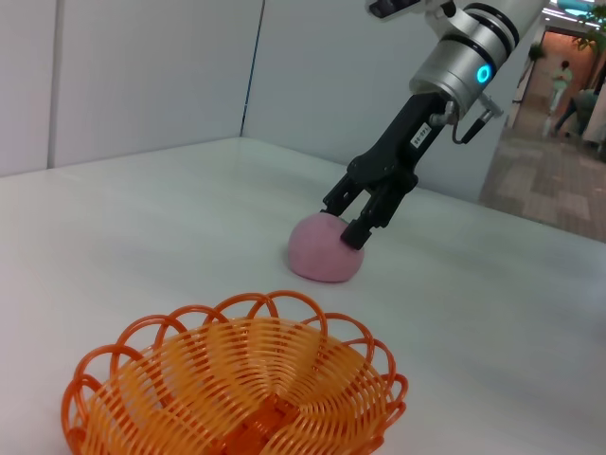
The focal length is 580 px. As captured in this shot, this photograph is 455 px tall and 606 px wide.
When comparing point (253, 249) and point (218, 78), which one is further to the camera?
point (218, 78)

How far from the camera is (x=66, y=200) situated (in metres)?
0.497

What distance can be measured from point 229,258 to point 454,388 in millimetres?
195

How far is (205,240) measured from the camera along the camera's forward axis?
0.475m

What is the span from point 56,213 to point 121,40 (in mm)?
215

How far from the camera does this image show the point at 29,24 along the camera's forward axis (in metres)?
0.485

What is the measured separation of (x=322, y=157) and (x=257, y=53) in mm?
177

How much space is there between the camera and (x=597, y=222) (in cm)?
234.1

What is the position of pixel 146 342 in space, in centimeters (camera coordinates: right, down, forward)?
(-8.4, 6.3, 32.5)

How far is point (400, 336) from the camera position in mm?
390

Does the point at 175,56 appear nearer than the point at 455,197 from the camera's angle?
Yes

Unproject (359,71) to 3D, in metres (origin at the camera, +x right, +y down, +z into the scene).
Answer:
(0.086, -0.218, 0.795)

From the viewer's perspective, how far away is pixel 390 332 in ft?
1.283

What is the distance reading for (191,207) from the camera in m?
0.543

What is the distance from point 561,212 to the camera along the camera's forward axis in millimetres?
2354

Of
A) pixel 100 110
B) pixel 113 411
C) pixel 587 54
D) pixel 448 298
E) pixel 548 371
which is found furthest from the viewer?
pixel 587 54

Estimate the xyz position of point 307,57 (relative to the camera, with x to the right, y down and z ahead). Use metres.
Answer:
(0.015, -0.243, 0.815)

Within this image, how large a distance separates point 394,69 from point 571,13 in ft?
9.034

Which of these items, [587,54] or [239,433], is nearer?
[239,433]

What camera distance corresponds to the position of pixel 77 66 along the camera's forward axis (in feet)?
1.784

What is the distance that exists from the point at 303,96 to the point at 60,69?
0.380 meters

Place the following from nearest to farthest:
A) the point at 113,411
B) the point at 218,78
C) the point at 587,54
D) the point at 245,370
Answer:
the point at 113,411
the point at 245,370
the point at 218,78
the point at 587,54

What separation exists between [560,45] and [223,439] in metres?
3.334
